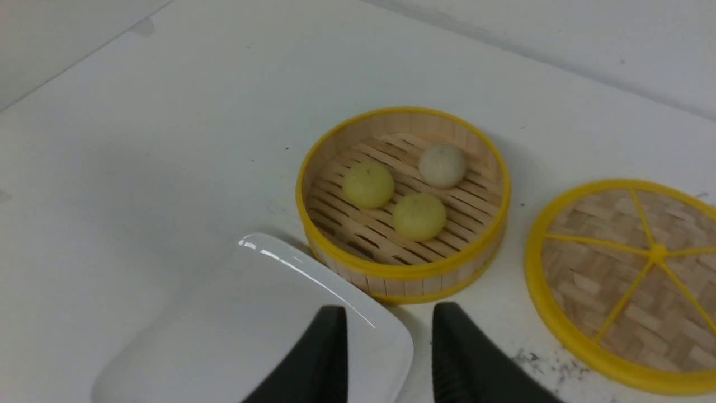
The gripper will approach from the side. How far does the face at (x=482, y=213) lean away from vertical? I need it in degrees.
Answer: 83°.
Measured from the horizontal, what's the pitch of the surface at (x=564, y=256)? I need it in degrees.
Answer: 15°.
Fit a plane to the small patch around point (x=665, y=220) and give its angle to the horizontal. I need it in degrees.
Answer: 9°.
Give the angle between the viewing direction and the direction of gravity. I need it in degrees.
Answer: 39°.
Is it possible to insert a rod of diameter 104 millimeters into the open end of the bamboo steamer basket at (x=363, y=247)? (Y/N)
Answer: Y.
